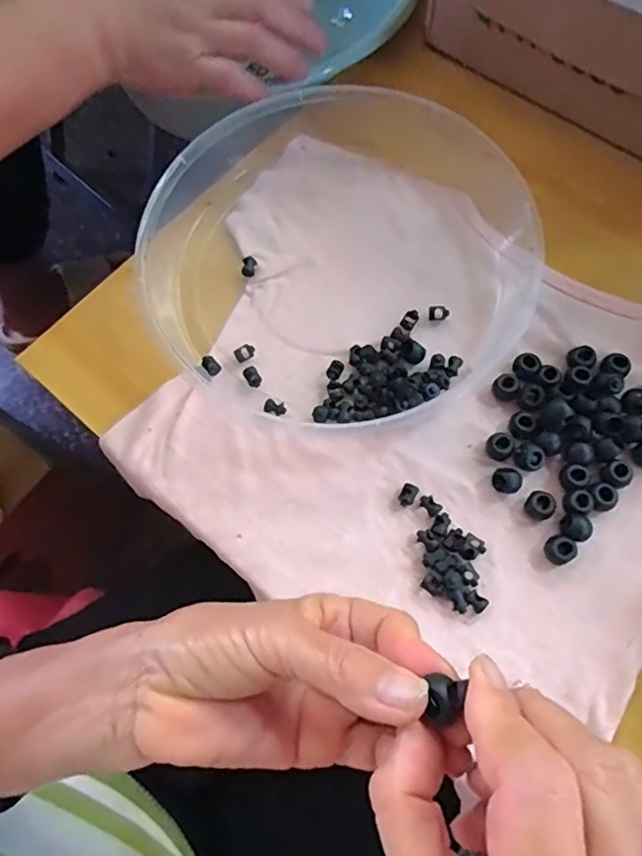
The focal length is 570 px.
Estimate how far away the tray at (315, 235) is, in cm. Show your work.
Endpoints: (134, 256), (544, 256)
Actual size ≈ 25.6 cm
Size in pixels = 544 - 134 = 410 px
Distance = focal length * actual size / size in pixels = 570 * 25.6 / 410 = 35.6 cm
